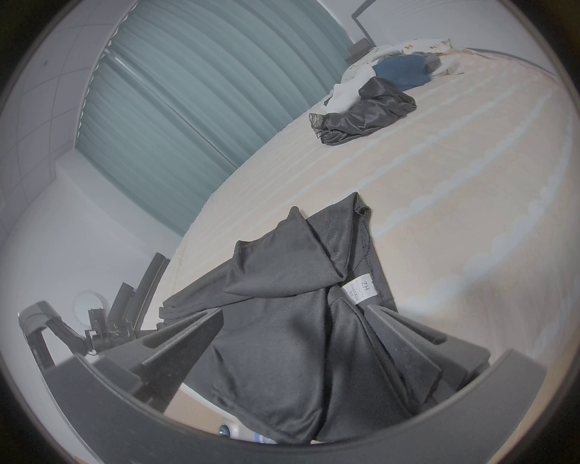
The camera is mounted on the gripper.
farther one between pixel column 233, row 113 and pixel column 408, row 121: Pixel column 233, row 113.
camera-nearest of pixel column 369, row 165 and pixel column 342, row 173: Pixel column 369, row 165.
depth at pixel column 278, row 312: 15 centimeters.
